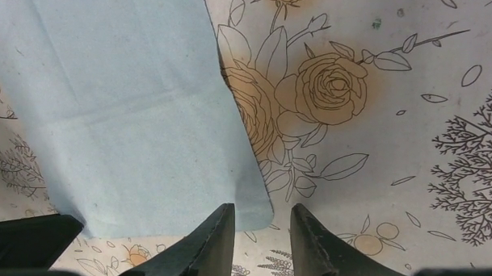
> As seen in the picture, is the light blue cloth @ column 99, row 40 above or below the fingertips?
above
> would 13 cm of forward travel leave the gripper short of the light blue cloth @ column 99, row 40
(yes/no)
no
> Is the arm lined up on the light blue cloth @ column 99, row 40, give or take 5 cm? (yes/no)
no
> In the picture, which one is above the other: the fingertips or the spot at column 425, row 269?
the fingertips
